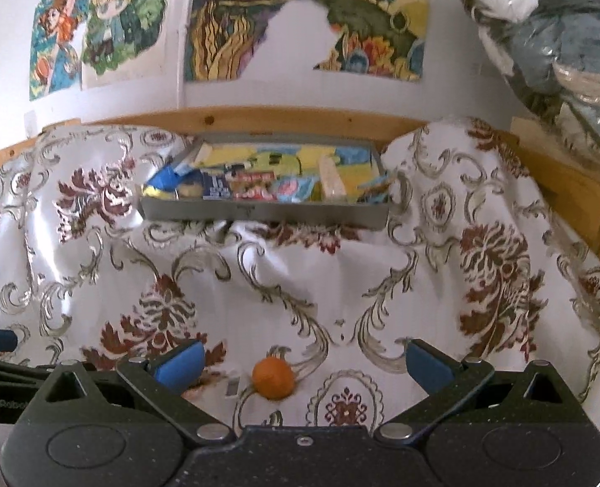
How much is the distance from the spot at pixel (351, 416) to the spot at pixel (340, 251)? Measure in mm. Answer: 171mm
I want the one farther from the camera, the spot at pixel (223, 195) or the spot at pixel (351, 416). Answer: the spot at pixel (223, 195)
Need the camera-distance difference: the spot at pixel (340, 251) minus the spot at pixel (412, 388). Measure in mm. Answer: 99mm
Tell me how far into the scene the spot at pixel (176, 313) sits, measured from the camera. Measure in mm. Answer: 323mm
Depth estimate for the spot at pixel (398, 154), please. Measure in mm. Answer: 491mm
